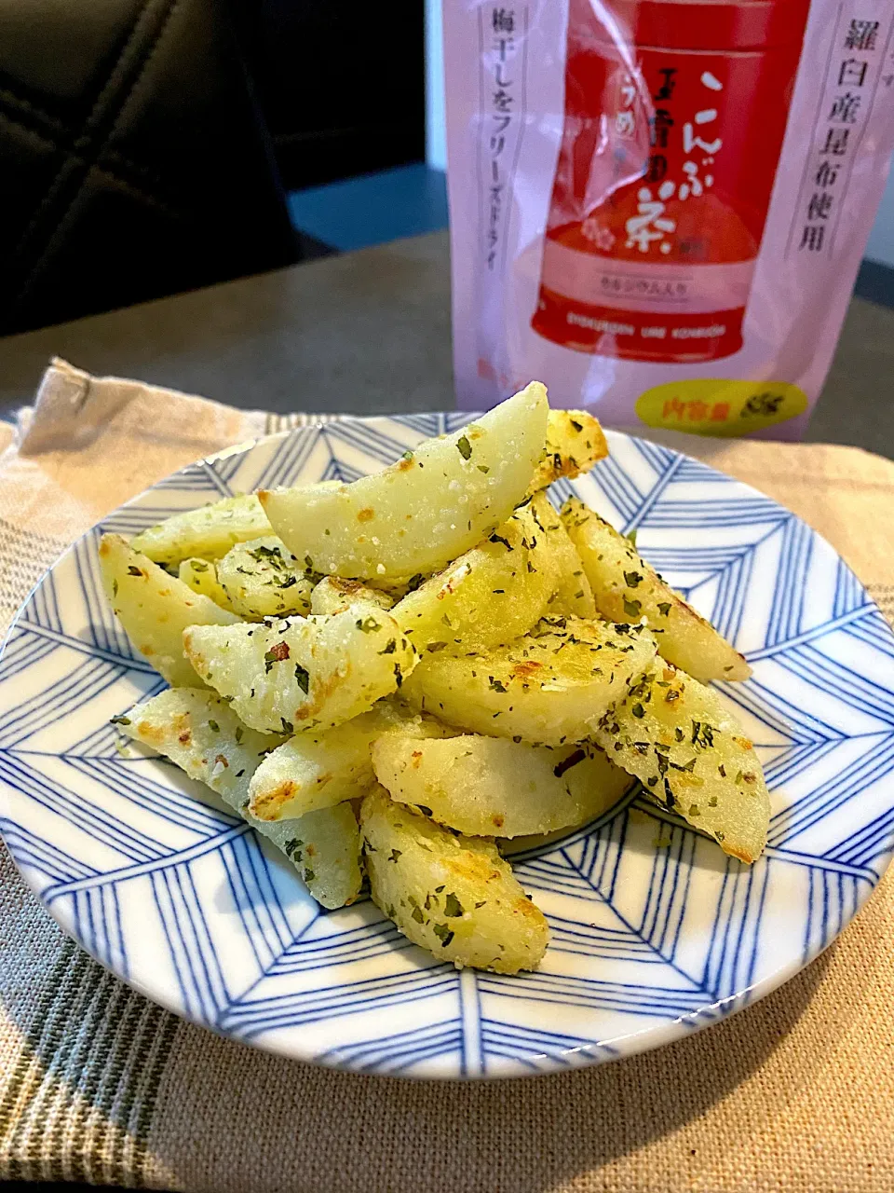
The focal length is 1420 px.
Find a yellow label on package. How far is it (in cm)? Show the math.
Position in the image: (720, 405)
Edge pixels: (637, 408), (807, 404)
Span in pixels = sqrt((807 - 637)^2 + (408 - 404)^2) = 170 px
True span: about 5.0 cm
Distance from the camera = focal length * true span / span in pixels = 1420 * 5.0 / 170 = 41.8 cm
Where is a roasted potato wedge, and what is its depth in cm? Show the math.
Position in the image: (418, 499)
Edge pixels: (294, 554), (545, 437)
Span in pixels = sqrt((545 - 294)^2 + (554 - 437)^2) = 277 px
True span: about 5.4 cm
Distance from the camera = focal length * true span / span in pixels = 1420 * 5.4 / 277 = 27.7 cm
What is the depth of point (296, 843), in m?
0.271
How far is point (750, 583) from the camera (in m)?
0.333
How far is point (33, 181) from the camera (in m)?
0.527
